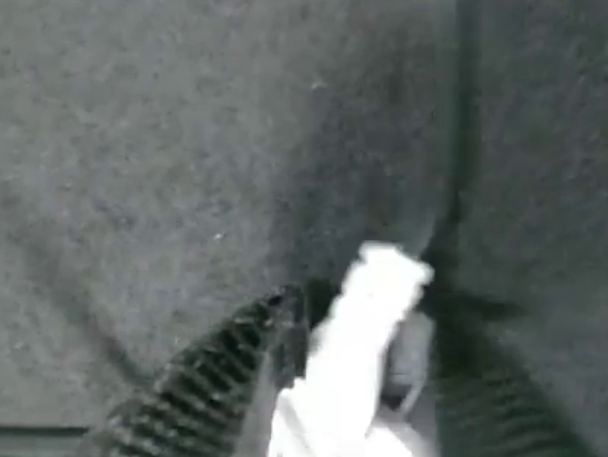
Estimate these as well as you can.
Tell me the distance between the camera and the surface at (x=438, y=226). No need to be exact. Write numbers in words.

Eleven centimetres.

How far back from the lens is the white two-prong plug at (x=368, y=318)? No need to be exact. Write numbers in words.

Eleven centimetres.

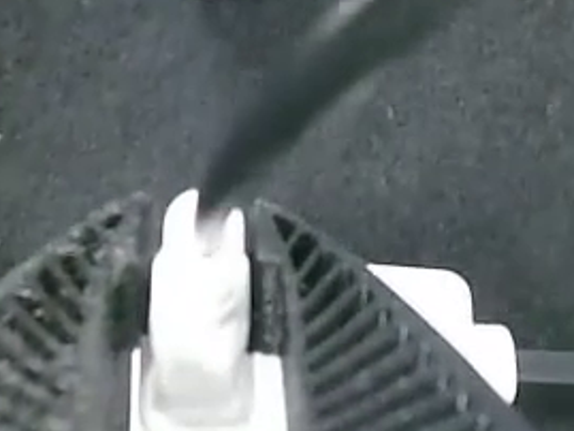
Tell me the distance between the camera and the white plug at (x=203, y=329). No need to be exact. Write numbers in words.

Twelve centimetres.

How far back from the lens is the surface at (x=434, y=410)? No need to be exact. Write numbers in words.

Ten centimetres.

